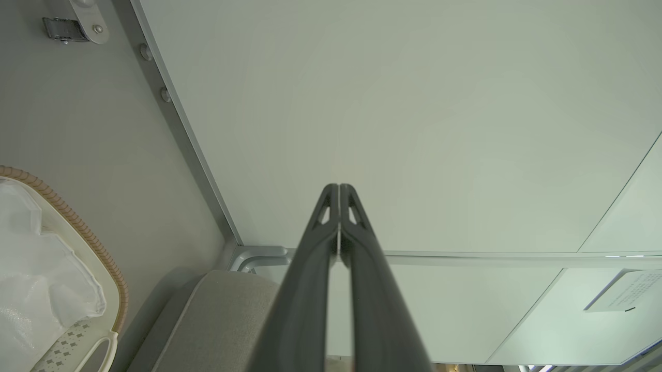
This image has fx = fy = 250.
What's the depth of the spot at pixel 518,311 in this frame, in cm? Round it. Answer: 93 cm
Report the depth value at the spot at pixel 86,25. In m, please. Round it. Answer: 0.38 m
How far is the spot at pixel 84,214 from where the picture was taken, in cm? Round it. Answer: 44 cm
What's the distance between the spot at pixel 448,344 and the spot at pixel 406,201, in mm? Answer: 903 mm
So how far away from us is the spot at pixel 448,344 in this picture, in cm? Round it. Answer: 115 cm
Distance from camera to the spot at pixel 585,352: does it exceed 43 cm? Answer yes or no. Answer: yes
